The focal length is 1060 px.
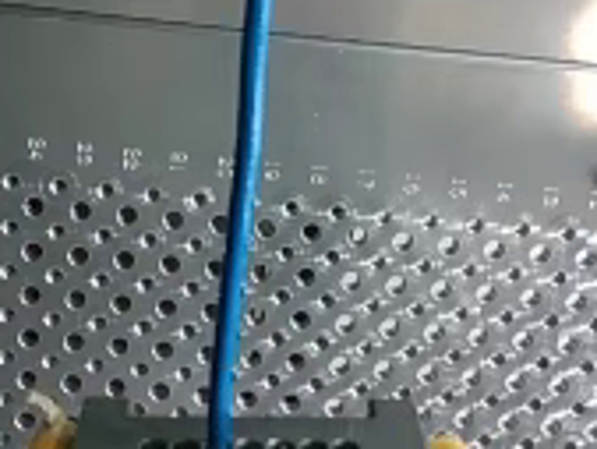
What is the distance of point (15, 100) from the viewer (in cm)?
43.9

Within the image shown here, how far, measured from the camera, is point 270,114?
447mm

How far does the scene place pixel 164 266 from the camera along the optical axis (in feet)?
1.519

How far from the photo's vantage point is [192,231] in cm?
45.7

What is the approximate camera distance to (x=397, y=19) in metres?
0.442

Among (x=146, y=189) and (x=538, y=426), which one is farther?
(x=538, y=426)

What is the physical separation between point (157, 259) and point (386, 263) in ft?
0.328

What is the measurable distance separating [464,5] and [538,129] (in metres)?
0.060

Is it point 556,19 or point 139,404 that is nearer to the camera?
point 556,19

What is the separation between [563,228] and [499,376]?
0.072 m

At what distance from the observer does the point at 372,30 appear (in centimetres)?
44.2

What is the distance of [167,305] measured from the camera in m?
0.469

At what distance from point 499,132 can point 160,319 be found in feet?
0.544

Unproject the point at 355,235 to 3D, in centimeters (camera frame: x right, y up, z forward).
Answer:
(2.5, -0.5, 46.7)

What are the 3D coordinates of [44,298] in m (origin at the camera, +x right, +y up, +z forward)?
(-0.112, -0.032, 0.460)

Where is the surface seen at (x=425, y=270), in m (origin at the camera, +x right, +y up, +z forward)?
(0.056, -0.020, 0.469)

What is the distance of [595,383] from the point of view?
48.5 centimetres

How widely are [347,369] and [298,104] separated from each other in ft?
0.396

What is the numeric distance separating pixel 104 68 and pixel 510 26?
16.6cm

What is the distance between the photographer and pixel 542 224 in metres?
0.466

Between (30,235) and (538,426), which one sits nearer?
(30,235)
